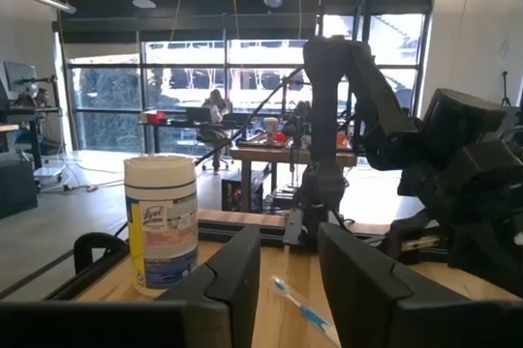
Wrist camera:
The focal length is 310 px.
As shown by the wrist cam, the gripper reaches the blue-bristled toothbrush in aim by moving down.
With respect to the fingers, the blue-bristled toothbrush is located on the right.
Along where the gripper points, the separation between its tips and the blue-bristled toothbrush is 9 inches.
